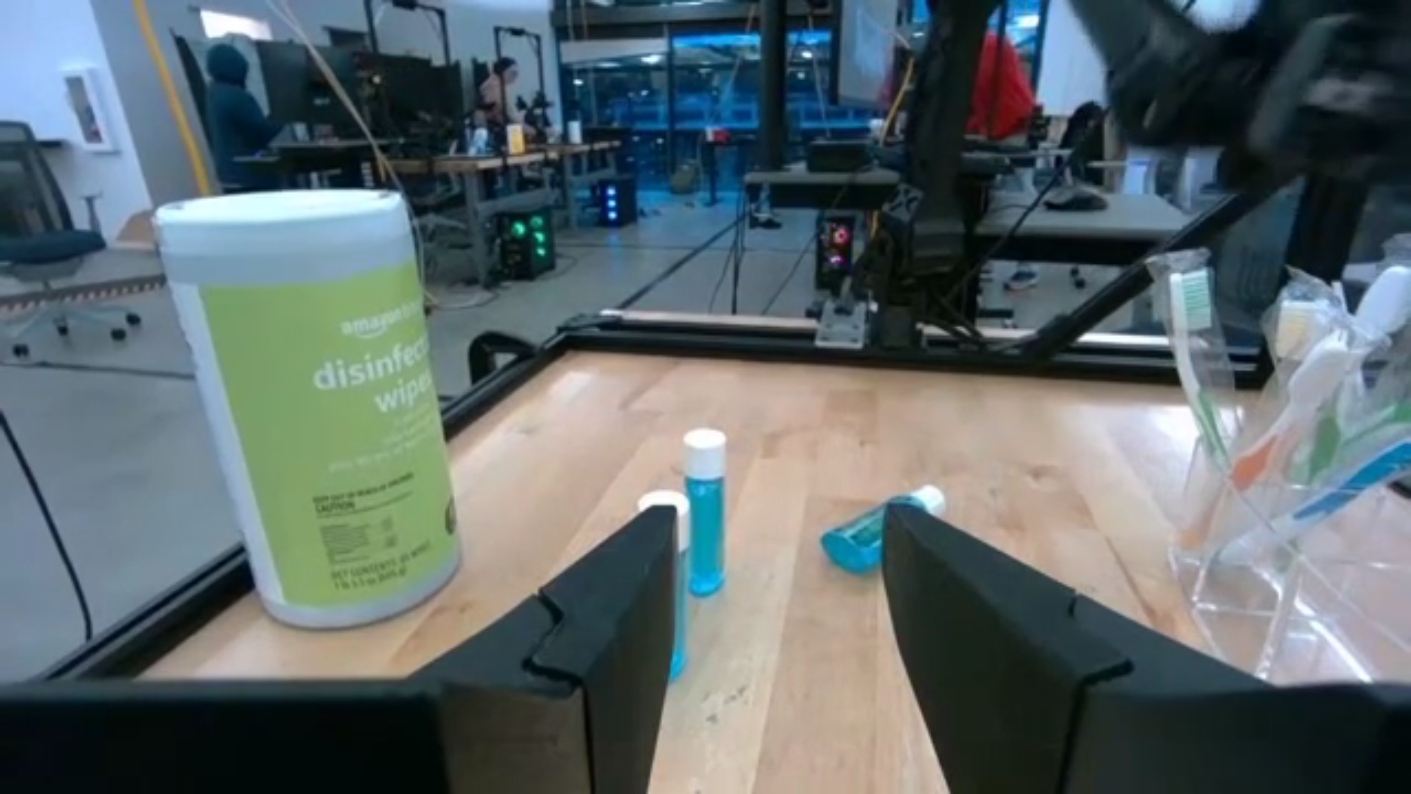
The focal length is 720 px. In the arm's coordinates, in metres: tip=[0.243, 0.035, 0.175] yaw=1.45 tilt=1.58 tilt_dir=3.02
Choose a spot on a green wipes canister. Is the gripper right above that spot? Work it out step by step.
Green wipes canister: at (292, 263)
Where the gripper would land: below the picture
Gap right in the picture: about -0.195 m
Gap up in the picture: about 0.216 m
Picture right, in the arm's axes = (cos(yaw), sin(yaw)) = (cos(1.45), sin(1.45)) = (0.121, 0.993)
Picture up, in the arm's axes = (-sin(yaw), cos(yaw)) = (-0.993, 0.121)
Move = gap right * picture right + gap up * picture up = -0.195 * (0.121, 0.993) + 0.216 * (-0.993, 0.121) = (-0.238, -0.167) m
Target = tip + move = (0.243, 0.035) + (-0.238, -0.167) = (0.005, -0.132) m
Distance to move = sqrt((-0.238)^2 + (-0.167)^2) = 0.291 m
Lined up (within 0.02 m)? 0.291 >= 0.02, so no
